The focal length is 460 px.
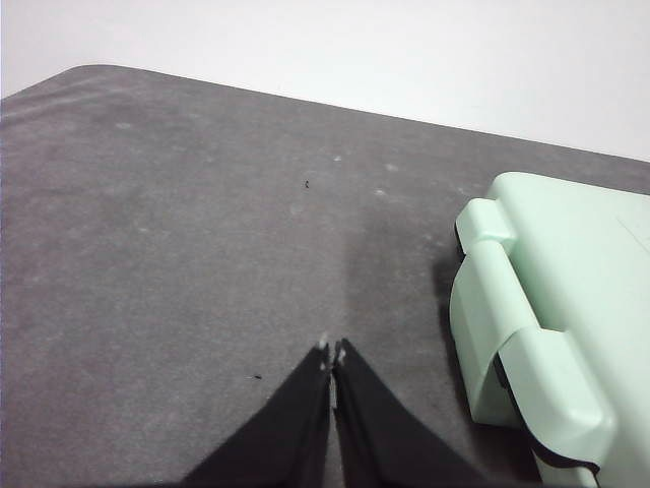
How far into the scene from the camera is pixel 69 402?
228 millimetres

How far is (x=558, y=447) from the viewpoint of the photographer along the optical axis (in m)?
0.173

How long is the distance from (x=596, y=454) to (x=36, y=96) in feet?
2.061

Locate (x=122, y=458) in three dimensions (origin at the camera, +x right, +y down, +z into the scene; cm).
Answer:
(-9.5, 9.7, 20.9)

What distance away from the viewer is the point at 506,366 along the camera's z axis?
20.6 cm

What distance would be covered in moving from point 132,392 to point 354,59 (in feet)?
1.850

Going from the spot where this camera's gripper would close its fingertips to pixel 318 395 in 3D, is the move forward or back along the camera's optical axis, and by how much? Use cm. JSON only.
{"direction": "back", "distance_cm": 3.1}

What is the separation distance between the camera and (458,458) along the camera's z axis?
7.0 cm

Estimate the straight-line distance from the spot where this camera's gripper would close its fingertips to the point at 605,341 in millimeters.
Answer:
132

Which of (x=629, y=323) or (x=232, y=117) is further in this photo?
(x=232, y=117)

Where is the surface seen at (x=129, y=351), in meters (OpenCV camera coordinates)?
(-0.114, 0.060, 0.259)

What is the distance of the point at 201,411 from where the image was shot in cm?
23.6

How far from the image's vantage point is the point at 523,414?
0.187 meters

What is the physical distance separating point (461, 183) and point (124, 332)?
1.284 feet

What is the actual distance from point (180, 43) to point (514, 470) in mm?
662

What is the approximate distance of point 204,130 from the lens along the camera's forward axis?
53.6cm

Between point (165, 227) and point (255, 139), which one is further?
point (255, 139)

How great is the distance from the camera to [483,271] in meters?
0.255

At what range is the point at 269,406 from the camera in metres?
0.087

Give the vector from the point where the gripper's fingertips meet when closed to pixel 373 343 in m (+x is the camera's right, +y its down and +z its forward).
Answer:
(0.025, 0.034, 0.172)

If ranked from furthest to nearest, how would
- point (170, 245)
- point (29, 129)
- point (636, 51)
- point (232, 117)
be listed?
point (636, 51), point (232, 117), point (29, 129), point (170, 245)

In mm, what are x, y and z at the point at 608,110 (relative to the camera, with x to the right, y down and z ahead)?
(411, -199, 690)

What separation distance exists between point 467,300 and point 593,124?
58.0 cm

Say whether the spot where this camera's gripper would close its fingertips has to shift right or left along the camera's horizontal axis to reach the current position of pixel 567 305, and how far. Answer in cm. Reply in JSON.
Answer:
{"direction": "right", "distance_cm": 10.8}

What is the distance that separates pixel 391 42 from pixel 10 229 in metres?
0.524

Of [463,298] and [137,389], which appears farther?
[463,298]

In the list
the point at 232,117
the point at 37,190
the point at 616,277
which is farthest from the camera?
the point at 232,117
